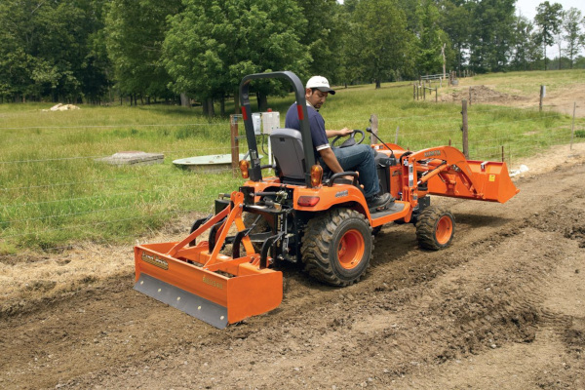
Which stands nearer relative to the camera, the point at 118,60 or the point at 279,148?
the point at 279,148

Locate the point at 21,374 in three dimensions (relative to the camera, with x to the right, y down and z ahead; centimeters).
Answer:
(-201, 133, 399)

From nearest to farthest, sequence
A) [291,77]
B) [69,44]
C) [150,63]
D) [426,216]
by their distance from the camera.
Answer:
[291,77] → [426,216] → [150,63] → [69,44]

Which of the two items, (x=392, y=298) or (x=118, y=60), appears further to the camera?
(x=118, y=60)

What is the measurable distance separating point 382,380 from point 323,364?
1.54 feet

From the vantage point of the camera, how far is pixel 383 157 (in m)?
6.61

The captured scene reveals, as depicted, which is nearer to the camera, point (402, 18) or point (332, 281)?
point (332, 281)

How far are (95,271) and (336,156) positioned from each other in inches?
121

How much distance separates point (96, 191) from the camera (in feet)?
29.2

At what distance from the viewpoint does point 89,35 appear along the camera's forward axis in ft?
180

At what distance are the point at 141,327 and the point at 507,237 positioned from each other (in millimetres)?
4989

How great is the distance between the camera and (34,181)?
8.73 metres

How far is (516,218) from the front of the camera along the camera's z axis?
8.20 meters

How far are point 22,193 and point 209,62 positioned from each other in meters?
19.9

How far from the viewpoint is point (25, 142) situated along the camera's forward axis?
15.5m

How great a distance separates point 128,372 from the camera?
3.94 meters

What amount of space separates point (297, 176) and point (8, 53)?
56.1 meters

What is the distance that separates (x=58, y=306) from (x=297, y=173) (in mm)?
2715

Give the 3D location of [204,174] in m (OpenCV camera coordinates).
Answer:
(-1.78, -0.42, 10.86)

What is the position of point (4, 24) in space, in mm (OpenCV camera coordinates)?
(-28577, -16876, 53406)

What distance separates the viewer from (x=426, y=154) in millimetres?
7027

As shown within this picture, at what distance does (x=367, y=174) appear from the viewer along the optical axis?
602cm

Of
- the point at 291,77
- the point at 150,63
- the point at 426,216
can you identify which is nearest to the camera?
the point at 291,77
